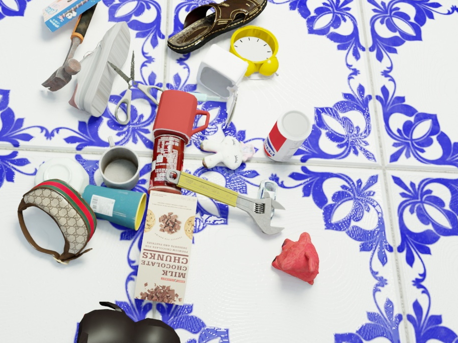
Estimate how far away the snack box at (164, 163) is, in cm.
96.2
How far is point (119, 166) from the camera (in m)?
0.923
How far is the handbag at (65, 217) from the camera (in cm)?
89.5
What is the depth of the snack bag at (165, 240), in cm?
90.1
